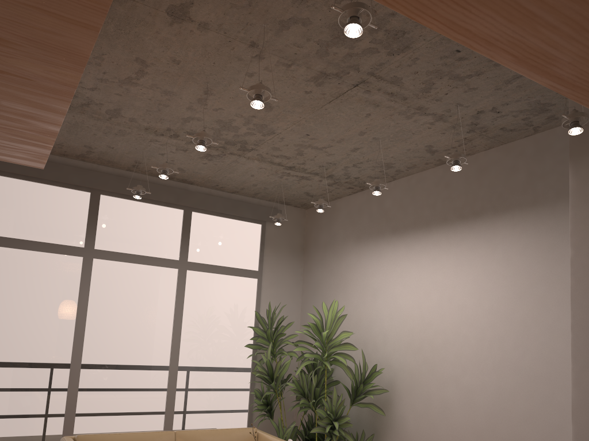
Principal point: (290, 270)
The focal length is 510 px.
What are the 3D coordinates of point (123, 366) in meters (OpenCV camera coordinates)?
(-1.77, 1.03, 5.38)

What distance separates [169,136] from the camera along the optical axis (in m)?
4.49

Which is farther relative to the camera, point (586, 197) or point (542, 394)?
point (542, 394)

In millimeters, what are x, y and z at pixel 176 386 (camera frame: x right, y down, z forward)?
(-1270, 1299, 5656)

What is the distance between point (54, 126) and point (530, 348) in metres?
3.45

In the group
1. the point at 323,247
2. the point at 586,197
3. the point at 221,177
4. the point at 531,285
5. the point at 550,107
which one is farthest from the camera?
the point at 323,247

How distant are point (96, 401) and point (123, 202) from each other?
2.11m

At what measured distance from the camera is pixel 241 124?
4.13 metres

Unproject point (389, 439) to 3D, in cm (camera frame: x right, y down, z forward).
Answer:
(95, 165, 492)

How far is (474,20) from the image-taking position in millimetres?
1679

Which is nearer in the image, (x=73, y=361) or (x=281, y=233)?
(x=73, y=361)

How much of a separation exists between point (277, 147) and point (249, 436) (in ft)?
8.78

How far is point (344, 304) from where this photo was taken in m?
5.79

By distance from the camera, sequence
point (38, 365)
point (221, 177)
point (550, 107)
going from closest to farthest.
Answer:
point (550, 107)
point (38, 365)
point (221, 177)

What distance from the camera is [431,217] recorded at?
189 inches

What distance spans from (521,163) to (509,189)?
21 centimetres

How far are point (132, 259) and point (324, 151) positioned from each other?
2.42 meters

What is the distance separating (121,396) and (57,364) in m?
0.73

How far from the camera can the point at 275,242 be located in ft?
21.2

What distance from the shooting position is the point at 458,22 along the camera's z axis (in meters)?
1.69

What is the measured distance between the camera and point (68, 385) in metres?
5.08

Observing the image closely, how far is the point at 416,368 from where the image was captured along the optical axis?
473 cm

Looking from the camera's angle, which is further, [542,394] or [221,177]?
[221,177]
